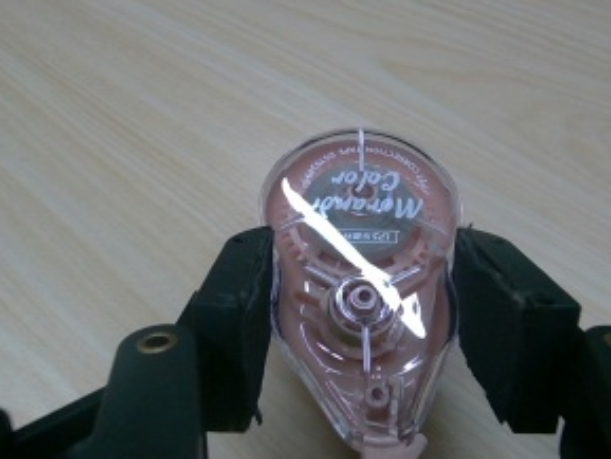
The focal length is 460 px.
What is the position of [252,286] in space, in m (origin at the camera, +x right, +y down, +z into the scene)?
(-0.008, 0.009, 0.075)

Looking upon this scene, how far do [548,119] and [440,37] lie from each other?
6.4 centimetres

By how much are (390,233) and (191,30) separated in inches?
6.77

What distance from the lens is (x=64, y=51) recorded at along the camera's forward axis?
216 millimetres

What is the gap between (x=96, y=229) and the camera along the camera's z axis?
15.6 cm

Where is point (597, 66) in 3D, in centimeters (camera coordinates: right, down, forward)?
(12.2, -6.8, 18.6)

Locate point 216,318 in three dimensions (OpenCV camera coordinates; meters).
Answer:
(-0.013, 0.013, 0.069)

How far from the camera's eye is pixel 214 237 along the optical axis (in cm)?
15.1

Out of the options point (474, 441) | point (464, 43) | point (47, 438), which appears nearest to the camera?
point (47, 438)

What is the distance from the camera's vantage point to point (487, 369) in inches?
3.03

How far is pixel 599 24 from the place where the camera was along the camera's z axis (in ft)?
0.667

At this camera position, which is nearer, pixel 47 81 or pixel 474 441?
pixel 474 441

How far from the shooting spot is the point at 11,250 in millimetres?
154

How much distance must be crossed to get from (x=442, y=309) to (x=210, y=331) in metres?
0.045

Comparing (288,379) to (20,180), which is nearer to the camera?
(288,379)

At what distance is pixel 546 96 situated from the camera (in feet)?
0.584

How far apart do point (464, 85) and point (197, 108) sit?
0.356 feet

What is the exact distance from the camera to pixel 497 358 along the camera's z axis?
7.3cm

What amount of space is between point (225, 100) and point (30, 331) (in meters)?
0.108

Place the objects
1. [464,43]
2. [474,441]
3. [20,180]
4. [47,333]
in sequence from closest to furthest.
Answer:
[474,441]
[47,333]
[20,180]
[464,43]

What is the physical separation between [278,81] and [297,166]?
3.65 inches

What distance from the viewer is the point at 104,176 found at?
0.555 ft

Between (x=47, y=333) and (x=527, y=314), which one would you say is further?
(x=47, y=333)
